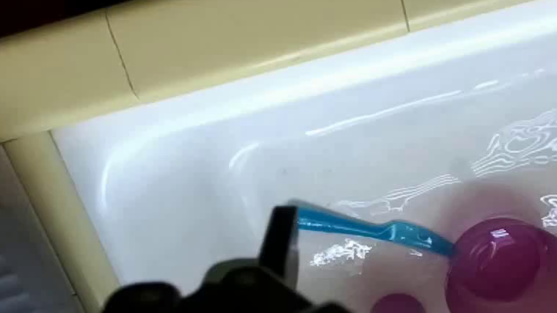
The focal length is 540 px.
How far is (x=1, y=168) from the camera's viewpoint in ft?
1.151

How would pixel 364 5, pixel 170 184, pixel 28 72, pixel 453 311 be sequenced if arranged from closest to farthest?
1. pixel 364 5
2. pixel 28 72
3. pixel 170 184
4. pixel 453 311

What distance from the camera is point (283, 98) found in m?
0.355

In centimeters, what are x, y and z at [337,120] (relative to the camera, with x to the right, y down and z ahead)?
(5.3, -3.2, 48.2)

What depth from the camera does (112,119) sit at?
35.2 centimetres

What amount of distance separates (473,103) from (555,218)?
14.0cm

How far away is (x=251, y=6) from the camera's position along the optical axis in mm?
300

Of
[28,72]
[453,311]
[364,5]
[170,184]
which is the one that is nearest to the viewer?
[364,5]

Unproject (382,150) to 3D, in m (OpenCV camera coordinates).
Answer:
(0.096, -0.005, 0.487)

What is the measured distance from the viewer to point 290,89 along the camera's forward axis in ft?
1.141

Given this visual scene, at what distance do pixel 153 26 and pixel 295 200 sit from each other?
0.250 m

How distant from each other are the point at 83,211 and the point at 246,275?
0.940ft

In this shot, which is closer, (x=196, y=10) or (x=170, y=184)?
(x=196, y=10)

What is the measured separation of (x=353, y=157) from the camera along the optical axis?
1.617 feet

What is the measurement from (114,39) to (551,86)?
35.3 cm

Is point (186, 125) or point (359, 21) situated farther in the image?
point (186, 125)

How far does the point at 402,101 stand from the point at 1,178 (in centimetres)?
30.8

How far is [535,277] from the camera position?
0.499 m

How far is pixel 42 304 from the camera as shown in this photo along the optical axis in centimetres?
32.0

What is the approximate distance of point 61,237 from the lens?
1.195ft

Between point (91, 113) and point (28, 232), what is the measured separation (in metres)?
0.075

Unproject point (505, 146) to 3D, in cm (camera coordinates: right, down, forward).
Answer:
(20.6, -0.9, 47.0)

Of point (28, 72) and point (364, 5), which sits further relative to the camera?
point (28, 72)
